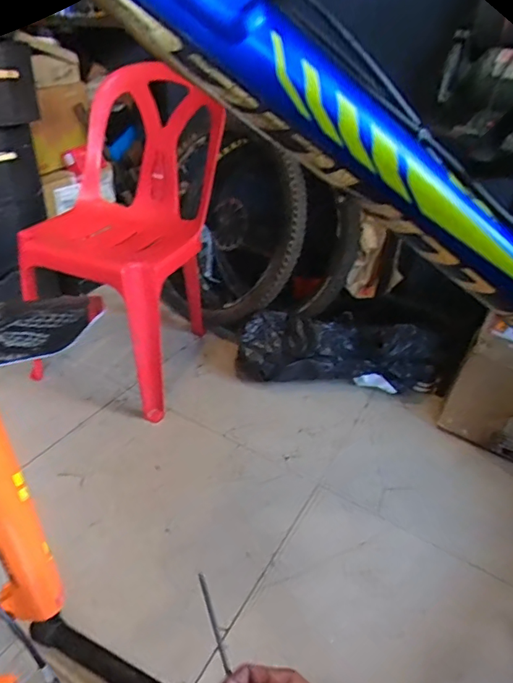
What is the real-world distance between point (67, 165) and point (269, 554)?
131.2cm

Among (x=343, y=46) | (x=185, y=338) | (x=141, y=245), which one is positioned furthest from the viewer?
(x=185, y=338)

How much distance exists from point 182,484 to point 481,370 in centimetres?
80.9

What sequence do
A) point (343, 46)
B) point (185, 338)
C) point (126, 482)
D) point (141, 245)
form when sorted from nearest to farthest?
point (343, 46), point (126, 482), point (141, 245), point (185, 338)

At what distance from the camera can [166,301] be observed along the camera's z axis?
68.16 inches

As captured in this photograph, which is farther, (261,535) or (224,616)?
(261,535)

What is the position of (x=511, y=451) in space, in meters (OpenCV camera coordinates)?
(0.676, 0.291, 1.277)

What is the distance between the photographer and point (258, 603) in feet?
2.99

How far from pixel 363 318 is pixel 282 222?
0.39 m

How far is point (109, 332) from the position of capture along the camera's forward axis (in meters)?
1.48

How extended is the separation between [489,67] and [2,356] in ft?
4.09

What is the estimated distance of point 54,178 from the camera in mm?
1542

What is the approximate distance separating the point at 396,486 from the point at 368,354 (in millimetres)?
376

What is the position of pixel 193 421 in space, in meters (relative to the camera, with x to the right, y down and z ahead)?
(-0.170, 0.216, 1.301)

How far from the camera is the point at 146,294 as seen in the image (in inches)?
45.05

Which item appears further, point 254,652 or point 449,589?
point 449,589

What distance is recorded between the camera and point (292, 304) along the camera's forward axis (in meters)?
1.90

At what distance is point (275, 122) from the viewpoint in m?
0.25

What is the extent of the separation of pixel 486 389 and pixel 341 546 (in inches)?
23.16

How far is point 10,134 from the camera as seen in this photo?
1.27 metres

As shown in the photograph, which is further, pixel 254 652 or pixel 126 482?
pixel 126 482

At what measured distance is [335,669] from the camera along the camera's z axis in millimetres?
833

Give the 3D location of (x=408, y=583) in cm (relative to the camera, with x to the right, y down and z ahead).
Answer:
(30.8, 49.3, 97.8)
